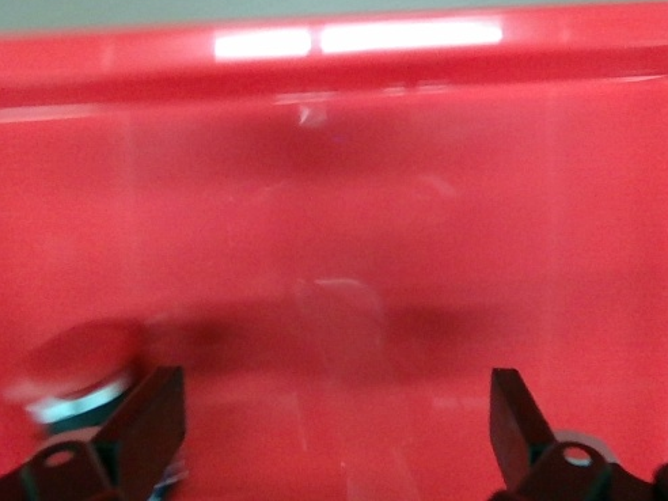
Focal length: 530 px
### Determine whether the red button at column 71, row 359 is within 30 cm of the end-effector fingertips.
Yes

